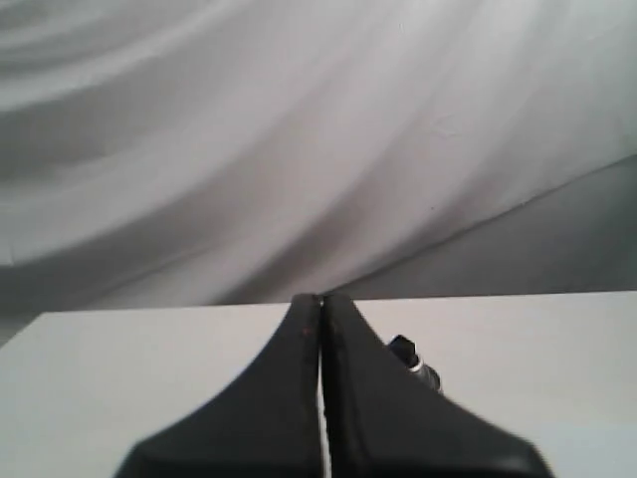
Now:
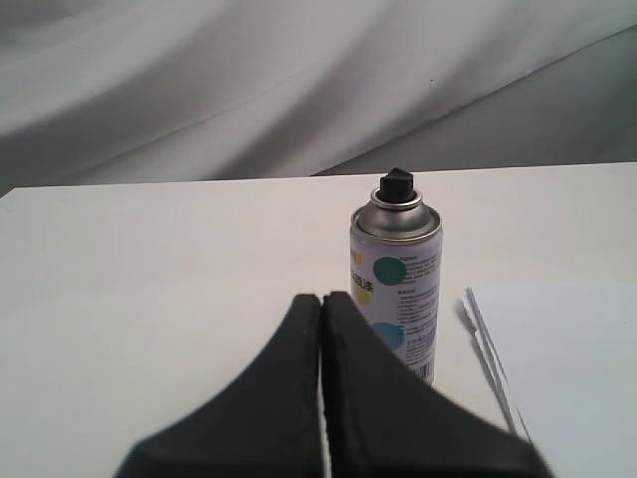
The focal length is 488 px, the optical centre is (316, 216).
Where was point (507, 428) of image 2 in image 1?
out of view
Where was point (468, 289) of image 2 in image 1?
hidden
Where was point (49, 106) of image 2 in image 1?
[80, 229]
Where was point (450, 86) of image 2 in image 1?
[451, 212]
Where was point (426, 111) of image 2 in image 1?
[430, 234]
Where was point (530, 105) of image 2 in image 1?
[528, 230]
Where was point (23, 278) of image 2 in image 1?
[47, 414]
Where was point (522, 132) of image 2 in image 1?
[523, 255]
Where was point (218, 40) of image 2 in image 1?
[238, 173]
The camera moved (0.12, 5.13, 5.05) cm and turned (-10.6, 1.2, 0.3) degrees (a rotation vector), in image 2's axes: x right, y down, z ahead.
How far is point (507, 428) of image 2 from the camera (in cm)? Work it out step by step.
In image 1: out of view, so can't triangulate
Depth by eye ≈ 32.4 cm
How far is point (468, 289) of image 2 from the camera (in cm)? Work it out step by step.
In image 1: hidden, so can't triangulate
Depth by eye ≈ 43.8 cm
